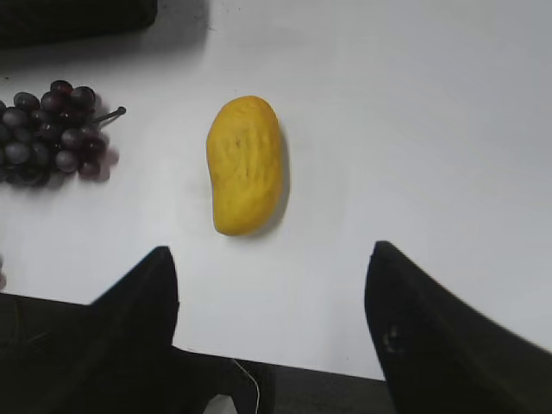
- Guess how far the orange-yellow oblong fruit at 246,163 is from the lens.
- The camera is 12.7 inches from the orange-yellow oblong fruit at 246,163.
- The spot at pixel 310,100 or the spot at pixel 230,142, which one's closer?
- The spot at pixel 230,142 is nearer.
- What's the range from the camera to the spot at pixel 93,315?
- It's 3.3 inches away.
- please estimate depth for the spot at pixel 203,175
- Estimated at 14.7 inches.
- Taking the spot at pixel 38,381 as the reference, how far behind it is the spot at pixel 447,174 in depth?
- Roughly 12.0 inches farther from the camera.
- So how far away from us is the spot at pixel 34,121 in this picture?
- I'd say 13.9 inches.
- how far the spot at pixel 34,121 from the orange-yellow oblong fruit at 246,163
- Roughly 7.2 inches in a straight line.
